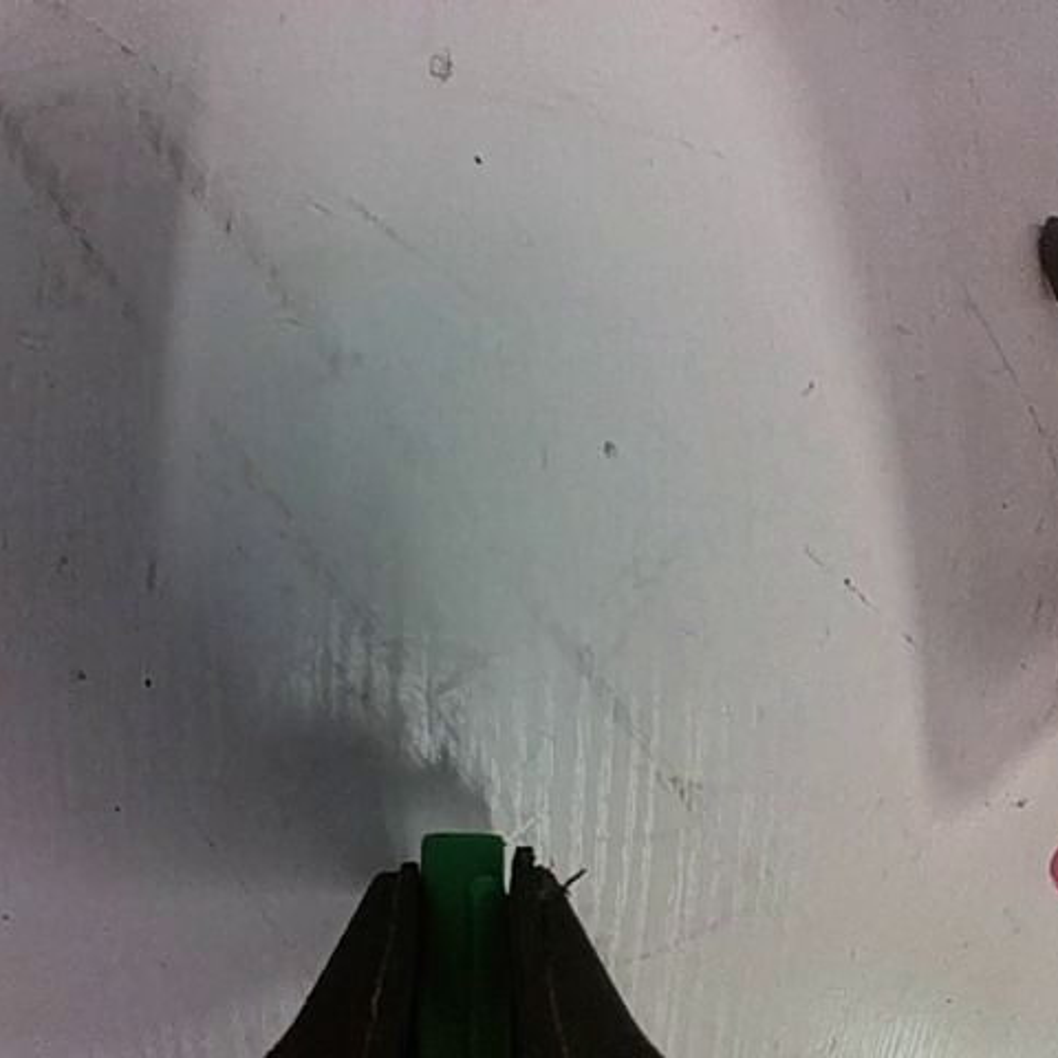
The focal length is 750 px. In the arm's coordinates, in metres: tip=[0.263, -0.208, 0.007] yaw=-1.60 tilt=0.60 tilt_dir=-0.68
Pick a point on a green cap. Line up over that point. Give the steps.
Green cap: pixel (459, 951)
Going straight down, the gripper lands at: (475, 894)
Error right in the image: about -0.010 m
Error up in the image: about 0.005 m, ignoring height (the point only appears below the landing spot because of the viewpoint)
Image right, in the arm's axes = (cos(yaw), sin(yaw)) = (cos(-1.60), sin(-1.60)) = (-0.029, -1.000)
Image up, in the arm's axes = (-sin(yaw), cos(yaw)) = (1.000, -0.029)
Move = error right * image right + error up * image up = -0.010 * (-0.029, -1.000) + 0.005 * (1.000, -0.029) = (0.005, 0.010) m
Target = tip + move = (0.263, -0.208) + (0.005, 0.010) = (0.268, -0.198) m
Distance to move = sqrt(0.005^2 + 0.010^2) = 0.011 m
Lined up before the move (within 0.02 m)? 0.011 < 0.02, so yes
